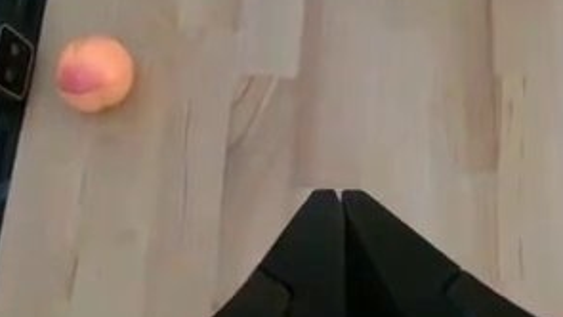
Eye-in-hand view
farther from lens, the spot at (390, 237) or the spot at (468, 260) - The spot at (468, 260).
distance from camera to the spot at (25, 226) - 16.9 inches.
the spot at (411, 203) depth - 16.5 inches.
depth of the spot at (104, 84) - 16.1 inches.
distance from camera to the spot at (375, 4) - 17.8 inches.
